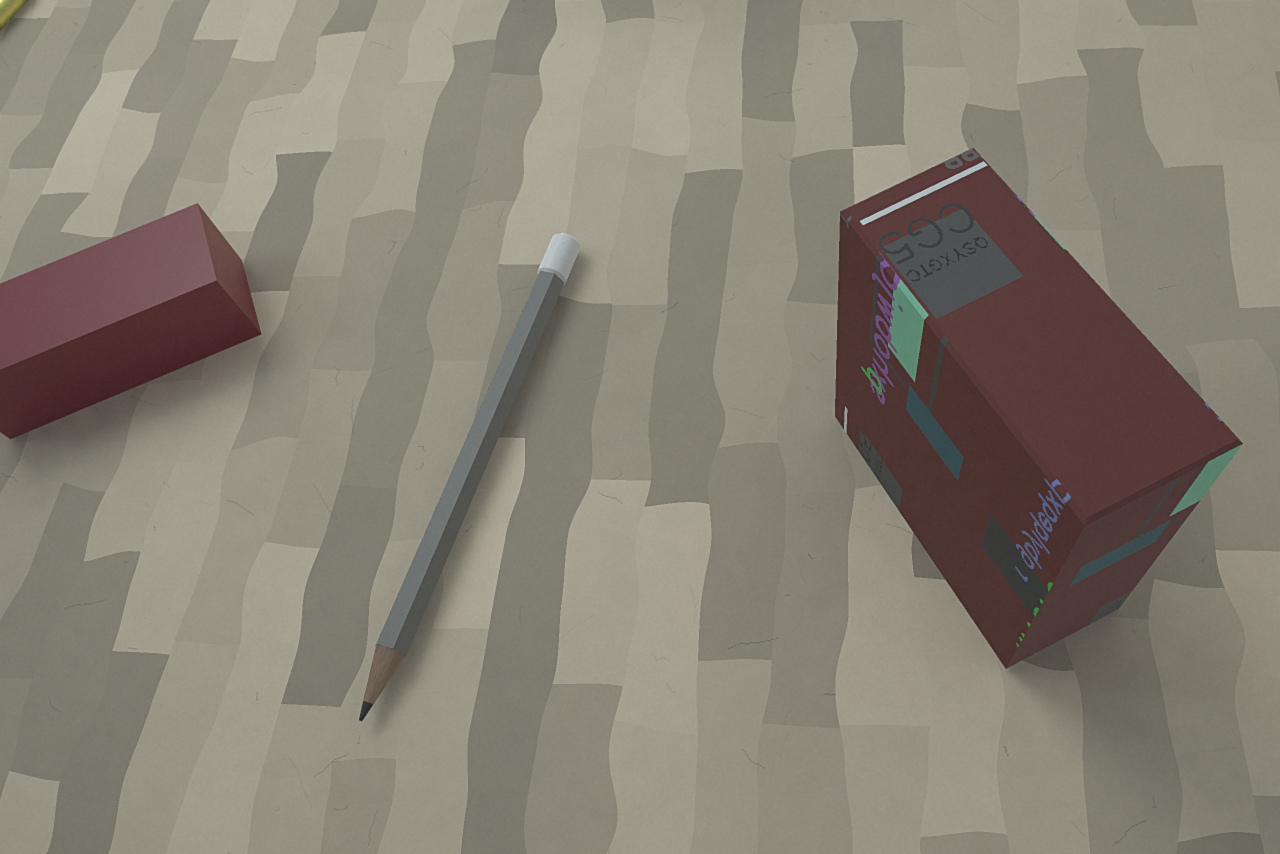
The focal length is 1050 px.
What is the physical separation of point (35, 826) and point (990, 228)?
0.246m

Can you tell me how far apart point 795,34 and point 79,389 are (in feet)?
0.777

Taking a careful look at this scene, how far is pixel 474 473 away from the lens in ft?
0.868

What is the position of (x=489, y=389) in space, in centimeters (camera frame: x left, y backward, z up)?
(3.9, -27.4, 1.0)

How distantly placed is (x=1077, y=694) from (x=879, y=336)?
0.090m

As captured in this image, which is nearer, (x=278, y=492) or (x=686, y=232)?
(x=278, y=492)

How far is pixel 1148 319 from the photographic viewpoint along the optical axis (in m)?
0.264

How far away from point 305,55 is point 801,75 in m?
0.169

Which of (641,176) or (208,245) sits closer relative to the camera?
(208,245)

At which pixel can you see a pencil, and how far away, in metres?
[468,469], 0.264 metres

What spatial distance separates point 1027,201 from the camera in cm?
28.7

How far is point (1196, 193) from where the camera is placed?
0.280 meters

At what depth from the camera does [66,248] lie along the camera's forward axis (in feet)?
1.093

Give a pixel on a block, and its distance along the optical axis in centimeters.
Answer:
[118,317], 28.1 centimeters

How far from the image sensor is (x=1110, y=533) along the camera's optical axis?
0.171 m

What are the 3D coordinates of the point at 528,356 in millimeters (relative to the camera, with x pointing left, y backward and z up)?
(30, -280, 19)

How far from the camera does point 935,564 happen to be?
0.241 m

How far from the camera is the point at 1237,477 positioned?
24.2 cm

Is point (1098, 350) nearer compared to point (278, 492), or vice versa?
point (1098, 350)
